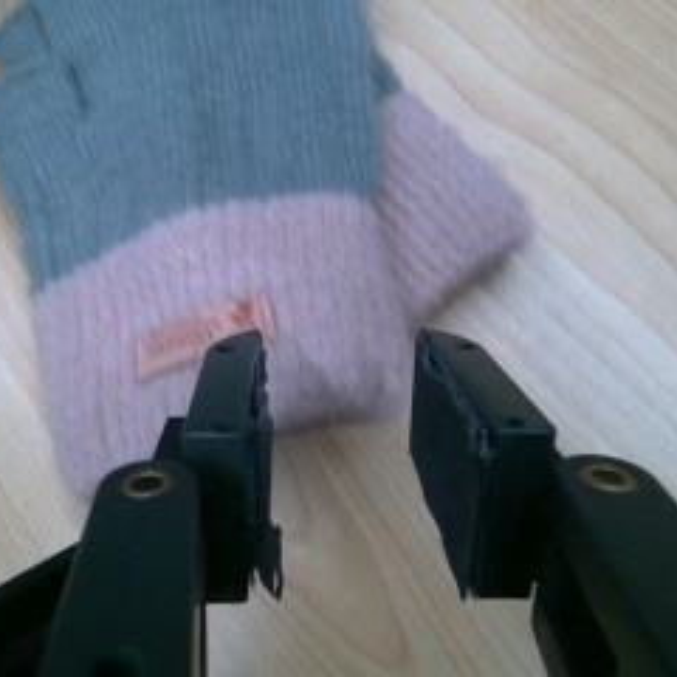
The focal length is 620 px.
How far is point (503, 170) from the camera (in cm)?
16.6
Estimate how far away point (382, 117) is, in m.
0.166
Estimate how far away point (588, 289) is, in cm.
15.7
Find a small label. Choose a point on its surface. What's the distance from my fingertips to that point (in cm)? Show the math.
Where the fingertips would meet: at (335, 374), depth ≈ 11.2 cm
Small label: at (173, 345), depth ≈ 14.1 cm
Ahead = object depth - fingertip depth = 14.1 - 11.2 = 2.9 cm
Right of the fingertips ≈ -3.5 cm
Down from the fingertips ≈ -0.5 cm
Straight-line distance = √(ahead² + right² + down²) = √(2.9² + (-3.5)² + (-0.5)²) = 4.6 cm
